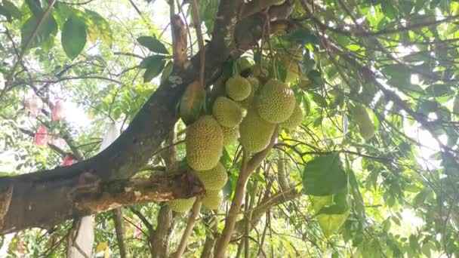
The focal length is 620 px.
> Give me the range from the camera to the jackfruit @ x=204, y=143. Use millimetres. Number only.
3167
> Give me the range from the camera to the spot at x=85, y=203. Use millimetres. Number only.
3008
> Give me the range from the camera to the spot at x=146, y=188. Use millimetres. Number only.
3050
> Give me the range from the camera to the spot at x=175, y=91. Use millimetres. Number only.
3257
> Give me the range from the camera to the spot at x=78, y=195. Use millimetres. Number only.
2999
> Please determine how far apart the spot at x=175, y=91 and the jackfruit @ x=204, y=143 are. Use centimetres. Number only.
32.6
